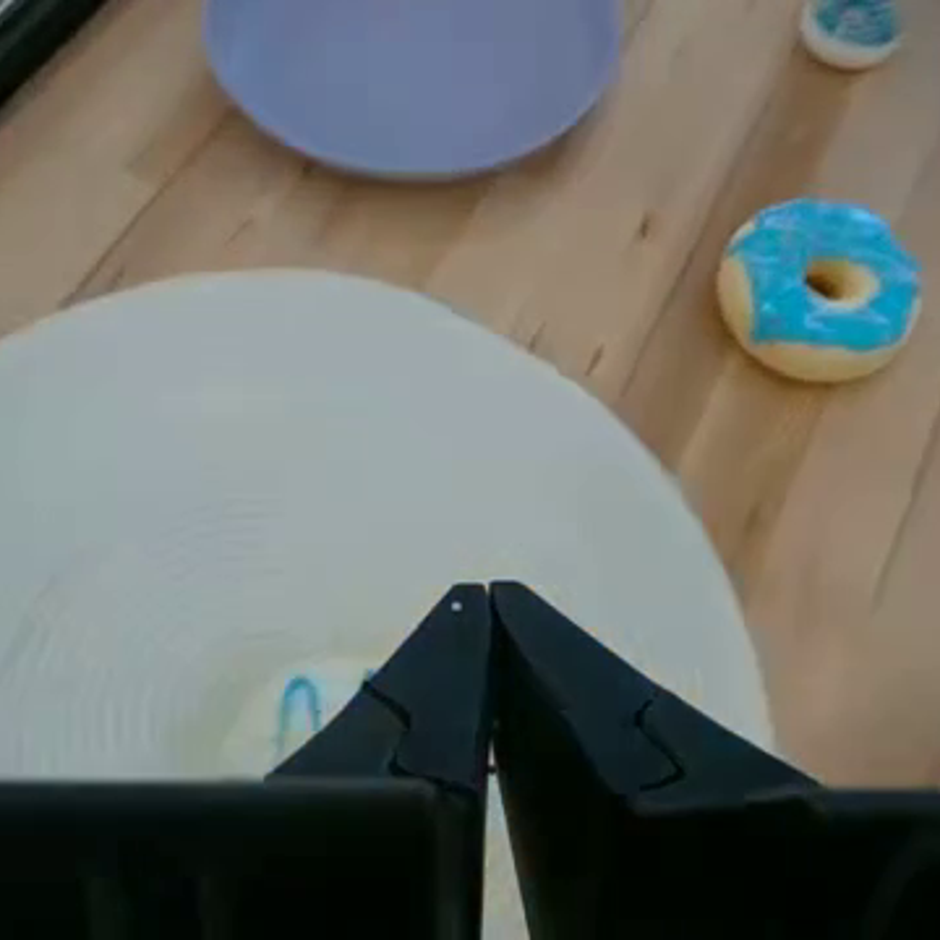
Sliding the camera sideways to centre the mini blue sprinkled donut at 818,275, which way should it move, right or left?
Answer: right
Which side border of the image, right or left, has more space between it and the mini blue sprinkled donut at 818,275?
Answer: left
